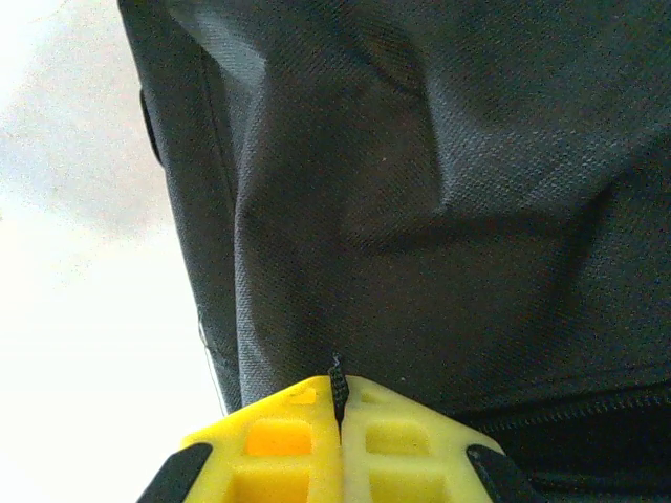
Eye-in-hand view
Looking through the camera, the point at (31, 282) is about 263 mm away.
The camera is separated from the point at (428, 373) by 115 mm.
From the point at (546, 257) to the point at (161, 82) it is 149 mm.
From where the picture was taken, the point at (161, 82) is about 158 mm away.
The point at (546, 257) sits 113 mm from the camera.
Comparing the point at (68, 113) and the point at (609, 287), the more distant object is the point at (68, 113).
